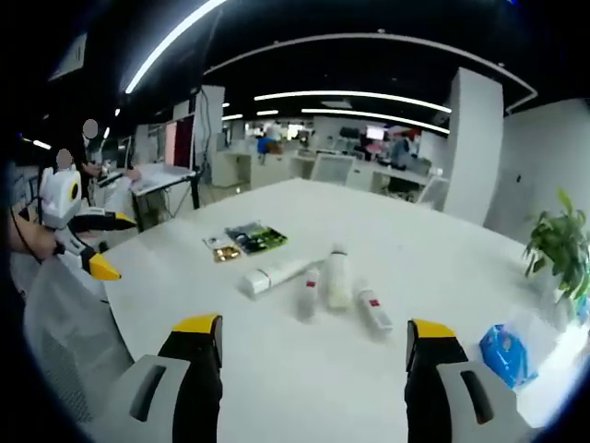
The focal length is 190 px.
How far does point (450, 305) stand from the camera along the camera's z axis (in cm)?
30.5

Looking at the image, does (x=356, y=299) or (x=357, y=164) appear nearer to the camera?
(x=356, y=299)

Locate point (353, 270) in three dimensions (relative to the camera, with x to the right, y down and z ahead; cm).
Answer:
(10.2, 8.8, 41.4)

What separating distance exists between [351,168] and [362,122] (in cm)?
393.7

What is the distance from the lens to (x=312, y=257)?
0.449 meters

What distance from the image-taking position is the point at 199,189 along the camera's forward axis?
3471mm

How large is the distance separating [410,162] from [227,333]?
3891 mm

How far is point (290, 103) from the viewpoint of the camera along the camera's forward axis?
5.065 meters

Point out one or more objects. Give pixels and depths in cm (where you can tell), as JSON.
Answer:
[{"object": "potted plant", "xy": [558, 245]}, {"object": "blue packet", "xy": [507, 355]}, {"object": "long tube", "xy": [277, 275], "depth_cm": 34.5}, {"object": "larger bottle", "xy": [339, 277], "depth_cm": 33.3}, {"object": "red label", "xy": [311, 285], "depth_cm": 32.2}]

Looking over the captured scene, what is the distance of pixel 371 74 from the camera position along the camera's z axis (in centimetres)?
296.8

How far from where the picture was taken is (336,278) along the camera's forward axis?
332 millimetres

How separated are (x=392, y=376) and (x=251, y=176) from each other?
333.7 cm

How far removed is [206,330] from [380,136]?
5615 millimetres

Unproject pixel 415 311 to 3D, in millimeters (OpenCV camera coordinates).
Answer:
(202, 151, 302)

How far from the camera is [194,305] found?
282 mm

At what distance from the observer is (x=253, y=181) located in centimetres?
314.8

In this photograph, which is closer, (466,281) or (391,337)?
(391,337)

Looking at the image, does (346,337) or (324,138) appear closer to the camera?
(346,337)
